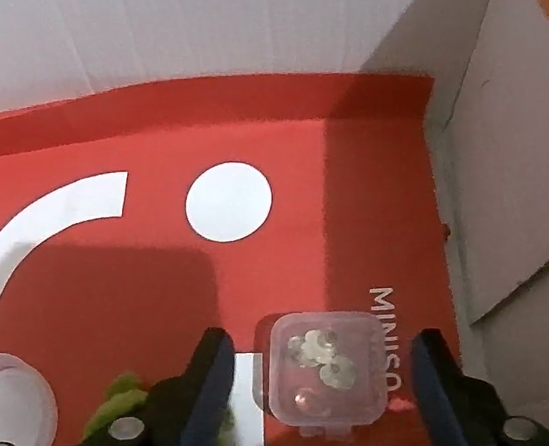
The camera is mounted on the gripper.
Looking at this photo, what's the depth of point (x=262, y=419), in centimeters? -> I'd say 13.9cm.
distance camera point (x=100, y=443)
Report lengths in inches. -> It's about 2.8in away.
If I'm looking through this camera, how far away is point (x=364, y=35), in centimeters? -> About 13.7cm.
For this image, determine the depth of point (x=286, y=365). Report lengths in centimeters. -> Somewhere near 13.3cm.
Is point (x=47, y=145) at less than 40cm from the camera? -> yes
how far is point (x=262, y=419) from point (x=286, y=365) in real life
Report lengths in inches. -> The distance is about 0.9in.
